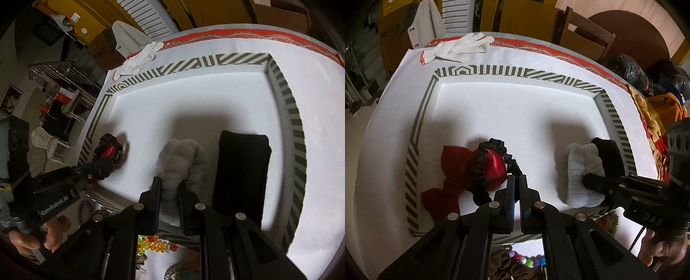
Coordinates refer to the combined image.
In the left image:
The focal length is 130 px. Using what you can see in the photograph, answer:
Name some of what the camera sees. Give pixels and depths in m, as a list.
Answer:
- flat black headband (241, 172): 0.091 m
- fluffy grey-white headband (179, 155): 0.115 m

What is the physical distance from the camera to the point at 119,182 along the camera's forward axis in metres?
0.193

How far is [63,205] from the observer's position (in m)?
0.079

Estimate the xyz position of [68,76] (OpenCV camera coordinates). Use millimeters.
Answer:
(-1566, -1128, 1431)

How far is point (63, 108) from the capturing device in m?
2.193

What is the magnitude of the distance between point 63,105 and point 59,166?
4.849ft

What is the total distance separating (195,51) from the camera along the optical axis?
0.745ft

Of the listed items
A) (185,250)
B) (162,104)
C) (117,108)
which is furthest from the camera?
(117,108)

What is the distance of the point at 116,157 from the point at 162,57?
0.884ft

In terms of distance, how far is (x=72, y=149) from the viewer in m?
2.230

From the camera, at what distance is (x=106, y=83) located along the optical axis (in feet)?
1.341

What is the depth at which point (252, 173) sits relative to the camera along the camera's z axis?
0.085 m

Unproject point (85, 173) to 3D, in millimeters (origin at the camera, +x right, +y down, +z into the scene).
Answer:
(-97, 31, 134)

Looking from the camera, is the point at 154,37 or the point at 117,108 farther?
the point at 154,37

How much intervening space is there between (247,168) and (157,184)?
0.074 metres

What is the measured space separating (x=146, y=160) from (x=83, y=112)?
3.194 m

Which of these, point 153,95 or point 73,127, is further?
point 73,127

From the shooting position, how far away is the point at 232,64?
0.146 meters
